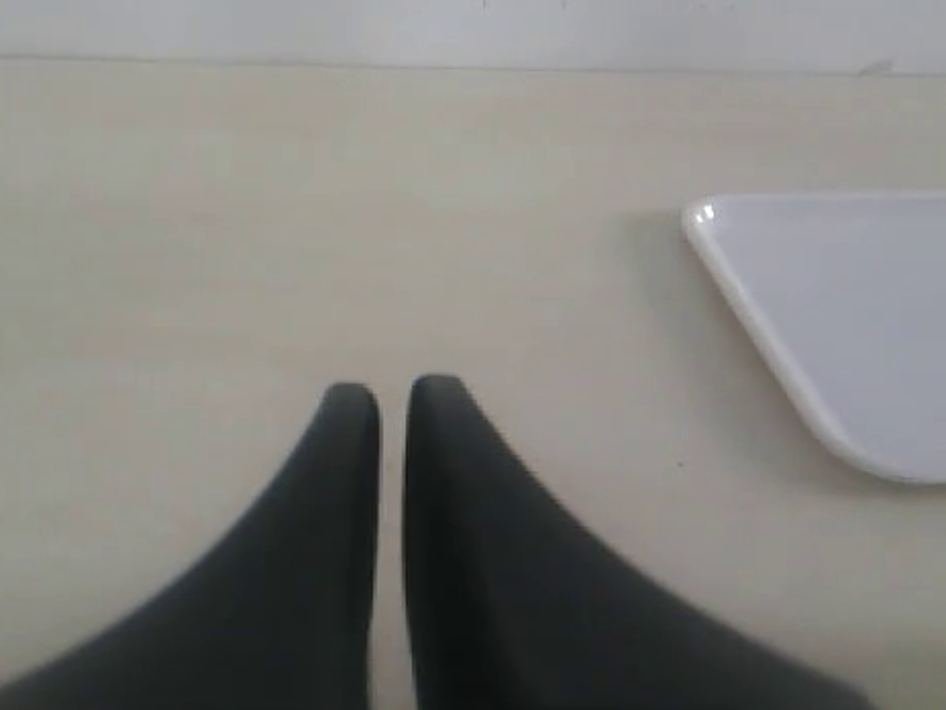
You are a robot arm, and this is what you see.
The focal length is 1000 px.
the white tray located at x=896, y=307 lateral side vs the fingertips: right
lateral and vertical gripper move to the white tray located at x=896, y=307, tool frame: right: 9 inches / down: 5 inches
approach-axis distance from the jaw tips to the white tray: 12 inches
